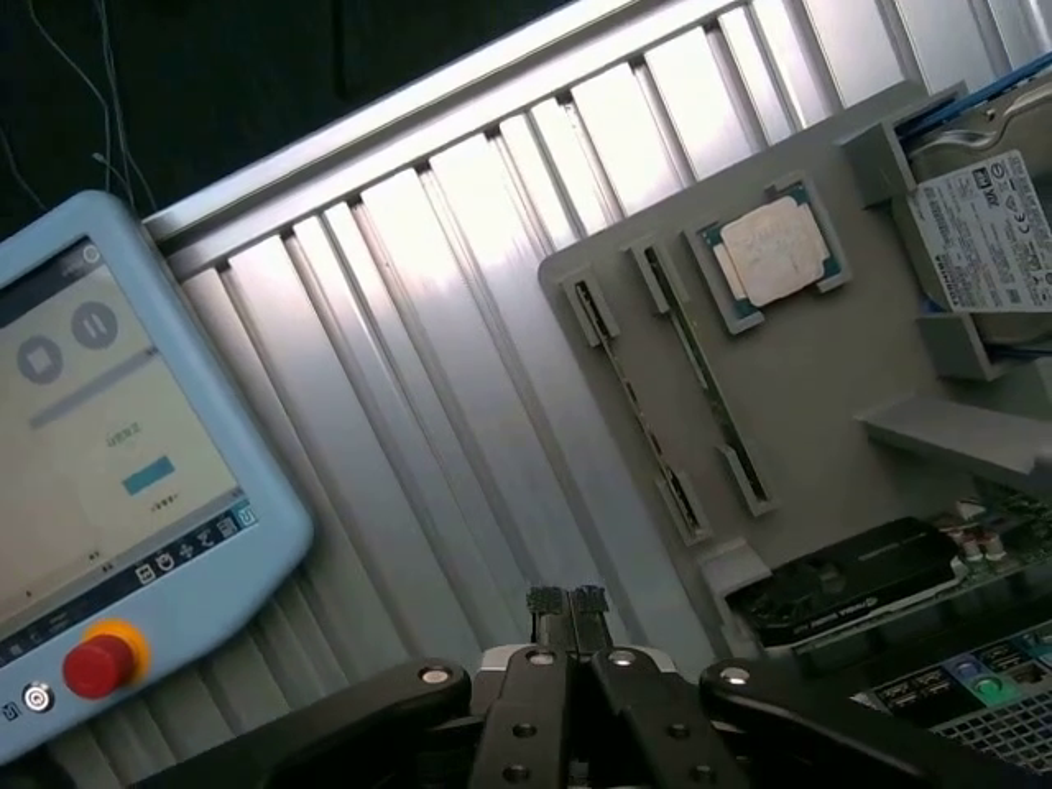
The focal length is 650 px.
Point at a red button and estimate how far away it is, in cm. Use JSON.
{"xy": [101, 664], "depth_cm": 31.3}
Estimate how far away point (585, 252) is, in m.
0.328
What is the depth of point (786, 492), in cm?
33.6
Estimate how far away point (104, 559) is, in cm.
33.2
